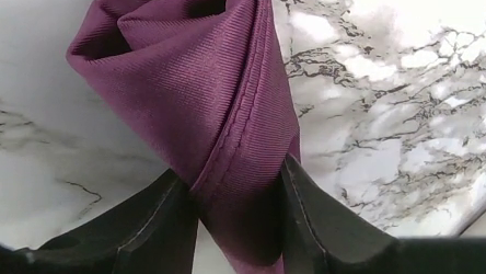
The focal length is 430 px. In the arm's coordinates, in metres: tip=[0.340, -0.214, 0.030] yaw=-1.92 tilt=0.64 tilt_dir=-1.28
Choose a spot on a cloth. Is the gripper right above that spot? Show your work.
Cloth: pixel (174, 44)
Going straight down, the gripper lands at: (238, 163)
Offset right in the image ≈ -0.024 m
Offset up in the image ≈ 0.053 m
Image right, in the arm's axes = (cos(yaw), sin(yaw)) = (cos(-1.92), sin(-1.92)) = (-0.342, -0.940)
Image up, in the arm's axes = (-sin(yaw), cos(yaw)) = (0.940, -0.342)
Move = offset right · image right + offset up · image up = -0.024 · (-0.342, -0.940) + 0.053 · (0.940, -0.342) = (0.058, 0.004) m
New position = tip + move = (0.340, -0.214) + (0.058, 0.004) = (0.398, -0.210) m
Distance to move = √(0.058² + 0.004²) = 0.058 m
Lined up (within 0.02 m)? 0.058 ≥ 0.02, so no
